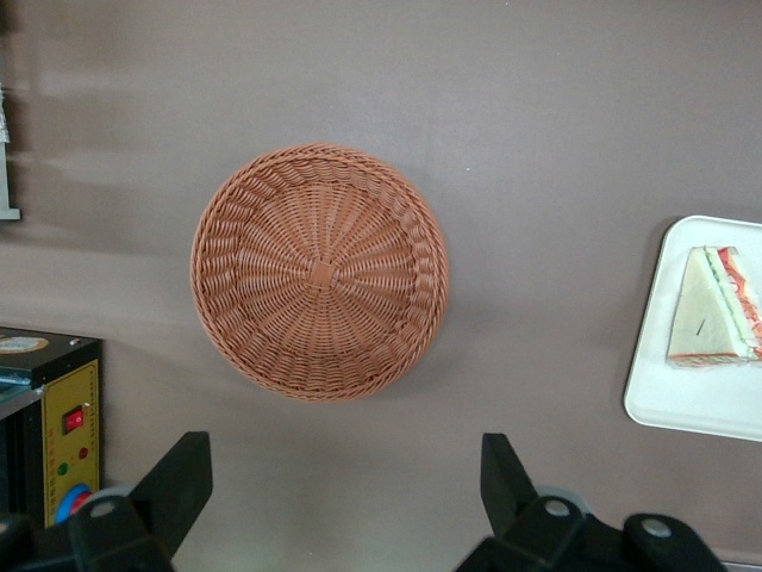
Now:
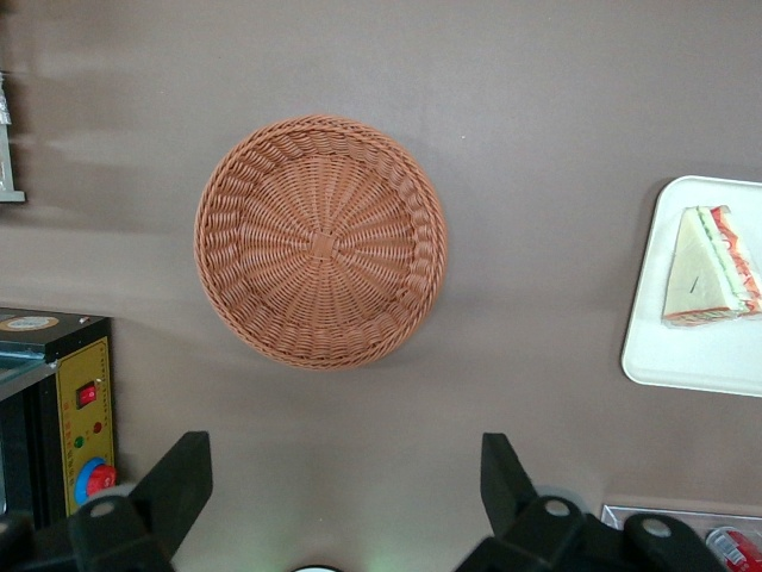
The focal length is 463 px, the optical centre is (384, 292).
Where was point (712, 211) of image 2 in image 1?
[719, 252]
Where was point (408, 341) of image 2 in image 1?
[406, 373]
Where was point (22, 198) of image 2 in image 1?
[17, 216]
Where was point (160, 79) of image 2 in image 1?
[162, 101]
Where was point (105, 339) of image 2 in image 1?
[95, 361]
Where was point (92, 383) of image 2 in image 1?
[79, 407]
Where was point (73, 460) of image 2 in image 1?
[55, 488]
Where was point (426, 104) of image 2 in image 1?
[432, 135]
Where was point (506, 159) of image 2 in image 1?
[511, 192]
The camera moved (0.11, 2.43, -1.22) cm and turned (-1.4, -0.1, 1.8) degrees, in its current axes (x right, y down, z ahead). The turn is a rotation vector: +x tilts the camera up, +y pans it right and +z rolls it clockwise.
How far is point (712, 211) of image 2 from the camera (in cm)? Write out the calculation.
In image 1: (719, 252)
Lens distortion: small
Without the rotation = (719, 252) rotated by (1.4, 0.1, -1.8) degrees = (720, 230)
Shift in y = 230 - 211 = 19 px
Pixels from centre = 230 - 292 = -62 px
Depth = (focal length · move down - pixels from centre · move ahead) / shift = (463 · 2.43 - (-62) · (-1.22)) / 19 = (1125.09 - 75.64) / 19 = 1049.45 / 19 = 55.2 cm
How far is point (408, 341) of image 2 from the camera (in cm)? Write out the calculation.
In image 1: (406, 373)
Lens distortion: small
Without the rotation = (406, 373) rotated by (1.4, 0.1, -1.8) degrees = (409, 361)
Shift in y = 361 - 341 = 20 px
Pixels from centre = 361 - 292 = 69 px
Depth = (focal length · move down - pixels from centre · move ahead) / shift = (463 · 2.43 - 69 · (-1.22)) / 20 = (1125.09 - (-84.18)) / 20 = 1209.27 / 20 = 60.5 cm
